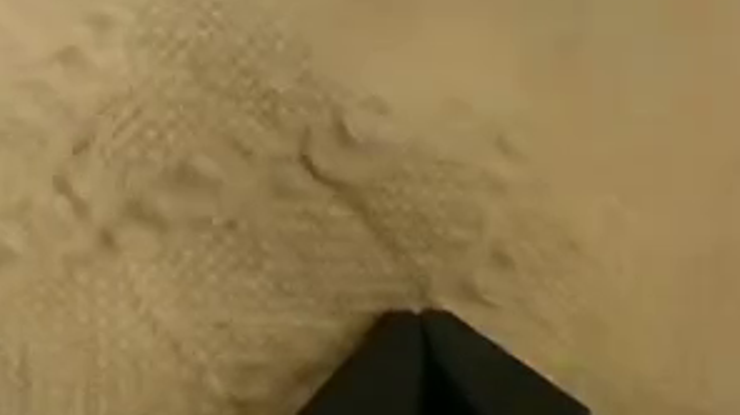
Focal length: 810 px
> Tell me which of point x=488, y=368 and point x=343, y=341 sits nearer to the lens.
Between point x=488, y=368 and point x=343, y=341, the one closer to the camera is point x=488, y=368.
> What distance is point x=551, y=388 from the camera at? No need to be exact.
Along the camera's viewing axis, point x=551, y=388 is 8 cm out.
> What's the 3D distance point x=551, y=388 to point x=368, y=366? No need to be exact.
The estimated distance from point x=368, y=366 to point x=551, y=388 is 2 cm.
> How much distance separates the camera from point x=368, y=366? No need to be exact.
Looking through the camera, point x=368, y=366 is about 9 cm away.
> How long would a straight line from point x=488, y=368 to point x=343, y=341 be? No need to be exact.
The 3D distance between point x=488, y=368 and point x=343, y=341 comes to 3 cm.
